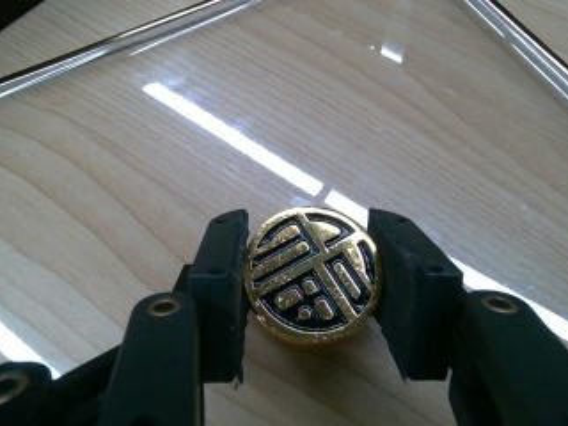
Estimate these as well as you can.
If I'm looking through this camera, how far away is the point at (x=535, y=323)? Roughly 2.4 inches
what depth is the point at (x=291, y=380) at Roughly 4.2 inches
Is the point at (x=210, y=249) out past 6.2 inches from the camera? No
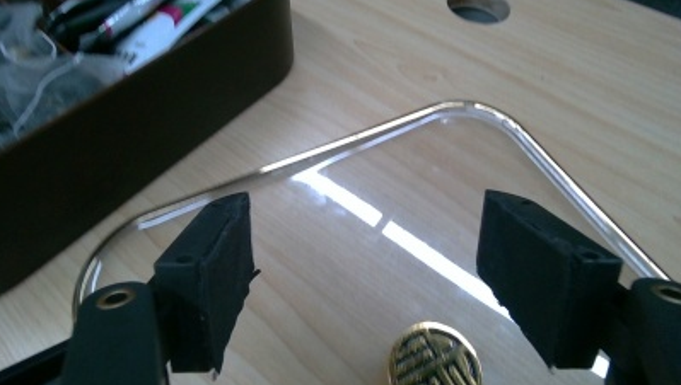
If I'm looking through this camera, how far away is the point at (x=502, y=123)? Roughly 9.1 inches
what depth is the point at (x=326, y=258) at Roughly 7.2 inches
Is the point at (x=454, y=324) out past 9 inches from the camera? No
